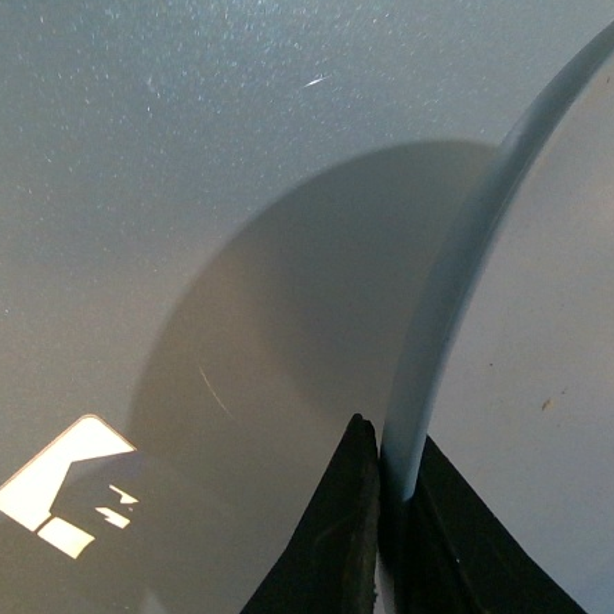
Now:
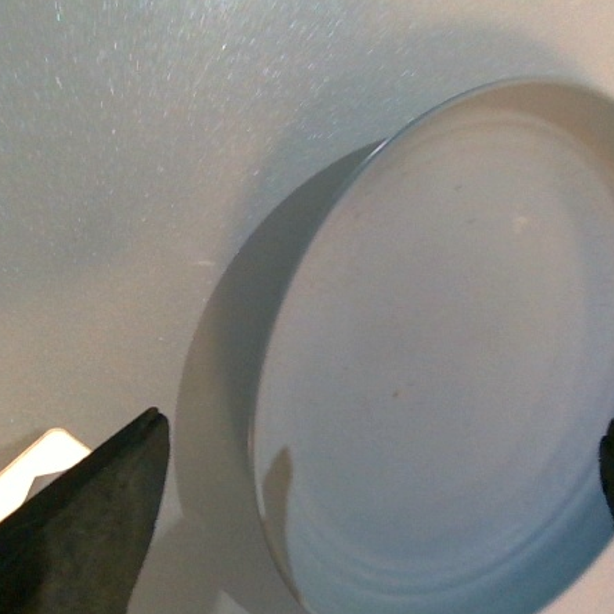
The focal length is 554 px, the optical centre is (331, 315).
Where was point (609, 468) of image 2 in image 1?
on the gripper
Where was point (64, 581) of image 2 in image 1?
on the gripper
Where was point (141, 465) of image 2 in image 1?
on the gripper
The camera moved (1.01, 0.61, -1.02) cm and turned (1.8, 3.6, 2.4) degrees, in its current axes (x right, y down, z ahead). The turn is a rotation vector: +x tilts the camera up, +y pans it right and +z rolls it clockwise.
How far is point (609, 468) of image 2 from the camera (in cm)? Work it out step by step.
Match in image 1: it moves with the camera, so can't triangulate
Depth: about 9.9 cm
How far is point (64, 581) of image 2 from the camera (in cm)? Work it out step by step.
Match in image 1: it moves with the camera, so can't triangulate
Depth: about 7.0 cm
